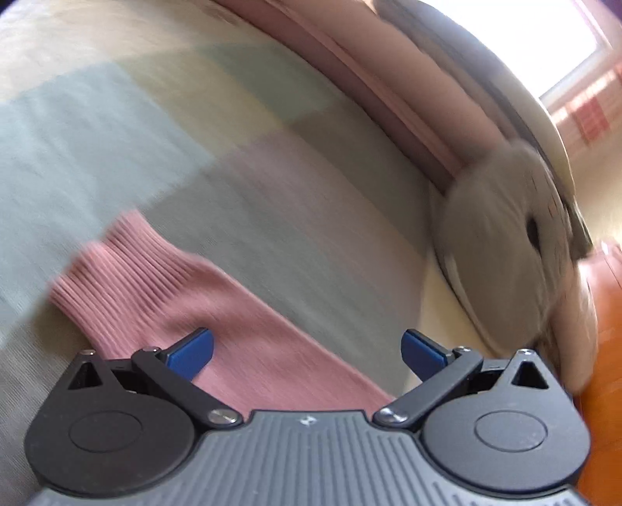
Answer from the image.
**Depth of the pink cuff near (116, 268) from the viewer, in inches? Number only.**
4.8

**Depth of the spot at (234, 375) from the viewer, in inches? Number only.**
5.4

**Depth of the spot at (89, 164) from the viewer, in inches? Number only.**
5.4

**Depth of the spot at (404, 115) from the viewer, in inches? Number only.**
18.7

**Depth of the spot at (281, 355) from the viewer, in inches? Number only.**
6.2

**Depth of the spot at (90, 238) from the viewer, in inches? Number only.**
4.8

